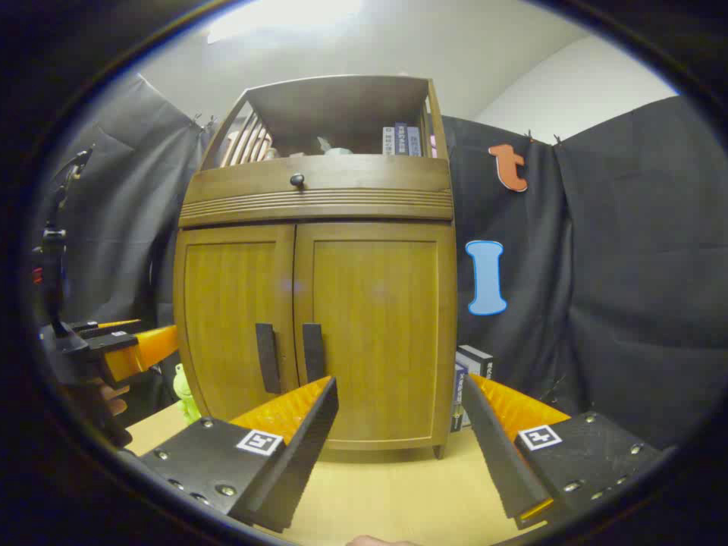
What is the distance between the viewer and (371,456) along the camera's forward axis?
0.45 m

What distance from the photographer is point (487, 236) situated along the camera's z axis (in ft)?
2.87

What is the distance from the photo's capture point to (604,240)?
0.63 m

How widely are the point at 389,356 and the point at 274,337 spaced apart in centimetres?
21.4

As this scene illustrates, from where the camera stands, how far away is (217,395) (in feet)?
1.33

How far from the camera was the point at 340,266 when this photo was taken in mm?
441

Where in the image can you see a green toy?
[183, 390]

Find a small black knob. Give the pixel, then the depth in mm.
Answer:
(297, 180), 418 mm

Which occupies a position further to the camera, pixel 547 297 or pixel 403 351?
pixel 547 297

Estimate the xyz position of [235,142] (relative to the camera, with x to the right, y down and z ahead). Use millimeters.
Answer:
(-431, -468, 596)

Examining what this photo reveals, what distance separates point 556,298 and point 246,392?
3.815 feet

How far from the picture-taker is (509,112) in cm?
135.7

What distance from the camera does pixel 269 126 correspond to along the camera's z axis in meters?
0.76

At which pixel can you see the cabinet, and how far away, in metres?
[316, 296], 0.436 metres

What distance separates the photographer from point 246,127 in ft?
2.03

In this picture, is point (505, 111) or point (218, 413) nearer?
point (218, 413)

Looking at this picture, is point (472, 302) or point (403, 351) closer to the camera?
point (403, 351)

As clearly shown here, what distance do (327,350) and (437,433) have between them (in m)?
0.32

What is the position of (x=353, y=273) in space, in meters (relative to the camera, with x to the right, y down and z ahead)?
(-0.019, 0.001, 0.440)

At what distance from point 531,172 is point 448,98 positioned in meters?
1.65
